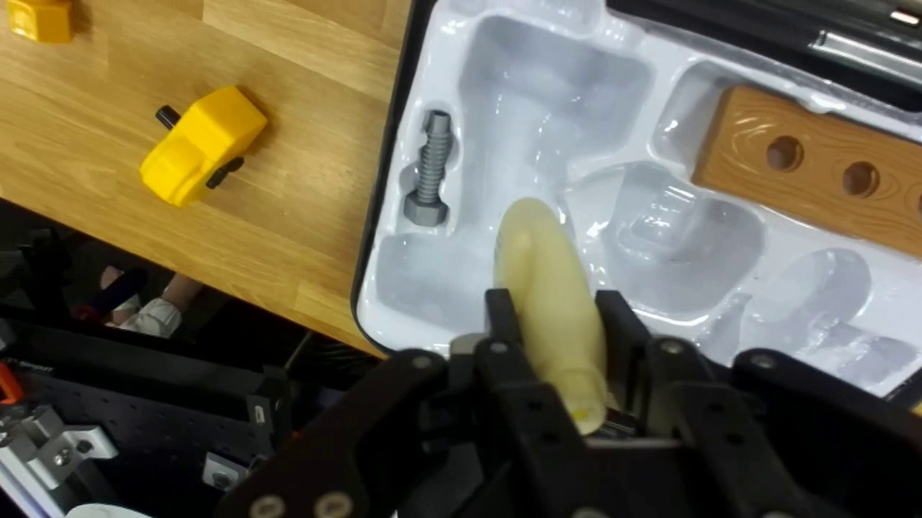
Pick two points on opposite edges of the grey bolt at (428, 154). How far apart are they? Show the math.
Actual size: about 5.1 cm
Endpoints: (424, 225), (431, 110)
Apparent size = sqrt((431 - 424)^2 + (225 - 110)^2) = 115 px
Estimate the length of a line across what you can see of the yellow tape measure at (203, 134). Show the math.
Actual size: about 6.5 cm
Endpoints: (149, 188), (243, 95)
Apparent size = sqrt((243 - 149)^2 + (188 - 95)^2) = 132 px
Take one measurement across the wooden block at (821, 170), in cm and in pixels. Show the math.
Actual size: about 4.0 cm
Endpoints: (804, 222), (840, 118)
Apparent size = sqrt((840 - 804)^2 + (222 - 118)^2) = 110 px
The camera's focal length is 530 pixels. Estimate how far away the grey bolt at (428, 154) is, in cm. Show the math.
Depth = focal length * actual size / apparent size = 530 * 5.1 / 115 = 23.5 cm
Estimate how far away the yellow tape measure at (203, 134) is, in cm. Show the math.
Depth = focal length * actual size / apparent size = 530 * 6.5 / 132 = 26.1 cm
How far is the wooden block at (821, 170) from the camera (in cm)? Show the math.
Depth = focal length * actual size / apparent size = 530 * 4.0 / 110 = 19.3 cm
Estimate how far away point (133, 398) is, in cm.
40.1
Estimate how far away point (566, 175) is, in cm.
23.0
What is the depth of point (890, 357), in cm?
24.5
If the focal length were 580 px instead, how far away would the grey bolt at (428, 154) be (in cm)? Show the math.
Depth = focal length * actual size / apparent size = 580 * 5.1 / 115 = 25.7 cm
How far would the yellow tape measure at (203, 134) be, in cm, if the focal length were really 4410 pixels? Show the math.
Depth = focal length * actual size / apparent size = 4410 * 6.5 / 132 = 217.2 cm
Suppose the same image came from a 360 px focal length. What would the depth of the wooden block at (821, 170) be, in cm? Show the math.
Depth = focal length * actual size / apparent size = 360 * 4.0 / 110 = 13.1 cm
